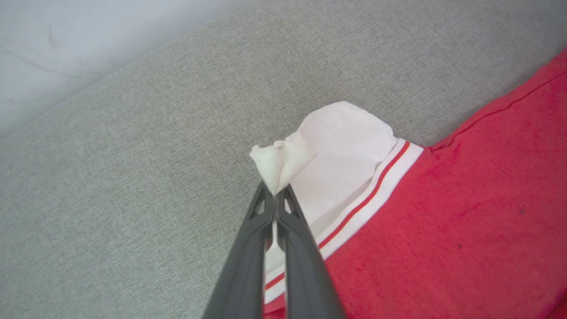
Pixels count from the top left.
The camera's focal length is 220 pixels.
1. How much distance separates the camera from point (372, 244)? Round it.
0.16 m.
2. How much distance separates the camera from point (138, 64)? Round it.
0.20 m.
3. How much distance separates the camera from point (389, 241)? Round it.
0.16 m.
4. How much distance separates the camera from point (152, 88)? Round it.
0.19 m.
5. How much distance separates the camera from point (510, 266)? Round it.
0.16 m.
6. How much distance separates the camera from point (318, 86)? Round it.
0.19 m.
